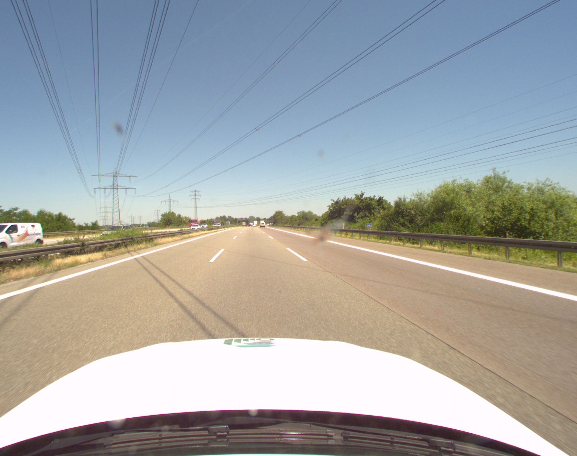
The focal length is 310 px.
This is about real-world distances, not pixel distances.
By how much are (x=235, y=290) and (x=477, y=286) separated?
18.0 ft

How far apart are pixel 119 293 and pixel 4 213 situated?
4230cm

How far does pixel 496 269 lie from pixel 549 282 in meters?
2.22

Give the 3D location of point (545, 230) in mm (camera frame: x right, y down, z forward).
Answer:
(15385, 105, 21581)

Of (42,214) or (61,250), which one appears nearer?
(61,250)

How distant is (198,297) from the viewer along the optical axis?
6355 millimetres

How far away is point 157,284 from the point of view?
24.8 ft

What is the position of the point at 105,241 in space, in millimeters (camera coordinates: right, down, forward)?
(-9921, 741, 15622)

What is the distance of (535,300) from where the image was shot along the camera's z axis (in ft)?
21.5

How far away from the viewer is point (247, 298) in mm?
6317

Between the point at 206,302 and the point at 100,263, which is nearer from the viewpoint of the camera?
the point at 206,302

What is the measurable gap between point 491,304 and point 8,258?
12.8 m

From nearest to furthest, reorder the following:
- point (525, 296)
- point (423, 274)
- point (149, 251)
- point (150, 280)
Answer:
1. point (525, 296)
2. point (150, 280)
3. point (423, 274)
4. point (149, 251)

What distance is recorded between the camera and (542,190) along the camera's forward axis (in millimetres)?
25277

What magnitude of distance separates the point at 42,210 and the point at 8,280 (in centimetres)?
4266

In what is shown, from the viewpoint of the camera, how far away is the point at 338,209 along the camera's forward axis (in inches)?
1948

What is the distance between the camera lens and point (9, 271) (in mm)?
8466

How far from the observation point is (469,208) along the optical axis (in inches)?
912

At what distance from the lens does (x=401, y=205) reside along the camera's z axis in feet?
96.5

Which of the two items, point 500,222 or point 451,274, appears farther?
point 500,222

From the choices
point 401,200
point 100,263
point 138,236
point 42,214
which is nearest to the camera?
point 100,263

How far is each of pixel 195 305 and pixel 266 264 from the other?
577 cm

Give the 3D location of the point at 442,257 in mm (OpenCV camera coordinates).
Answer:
(6032, 1162, 13627)
